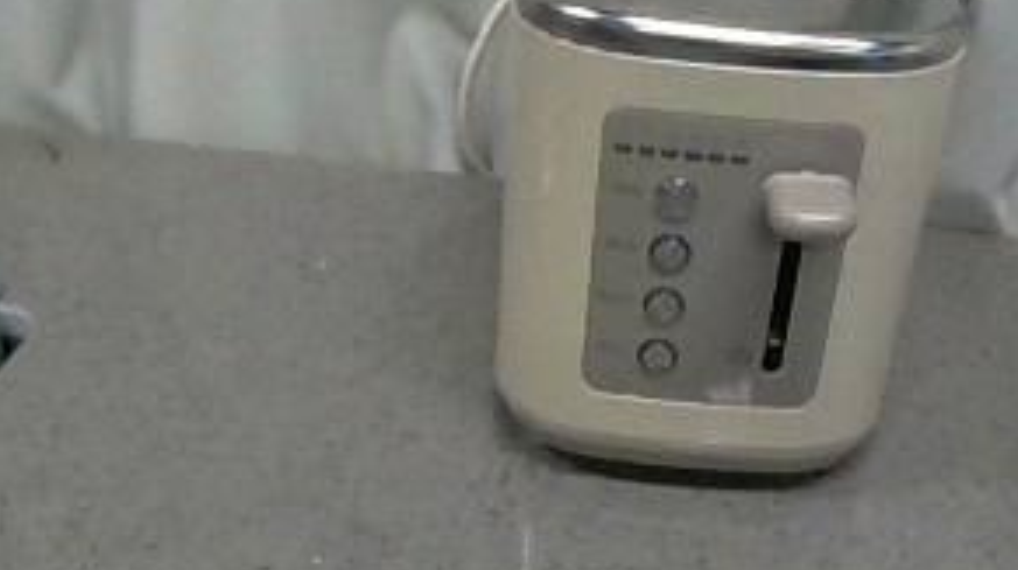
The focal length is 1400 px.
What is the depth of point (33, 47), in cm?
75.5
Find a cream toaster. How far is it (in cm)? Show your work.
Pixel: (739, 43)
Endpoints: (501, 143), (931, 174)
Span in the image = √((931 - 501)² + (174 - 143)²) = 431 px
Real span ≈ 14.4 cm
Distance = focal length × real span / span in the image = 1400 × 14.4 / 431 = 46.8 cm
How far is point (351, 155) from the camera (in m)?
0.769
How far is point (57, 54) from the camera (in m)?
0.764
